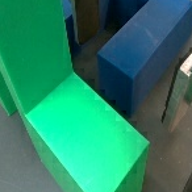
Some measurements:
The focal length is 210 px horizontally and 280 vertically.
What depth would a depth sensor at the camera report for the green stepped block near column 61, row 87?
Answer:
Approx. 4 inches
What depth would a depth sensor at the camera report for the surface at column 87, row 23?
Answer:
Approx. 7 inches
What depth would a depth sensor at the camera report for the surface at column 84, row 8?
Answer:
Approx. 7 inches
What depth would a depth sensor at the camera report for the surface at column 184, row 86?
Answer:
Approx. 4 inches
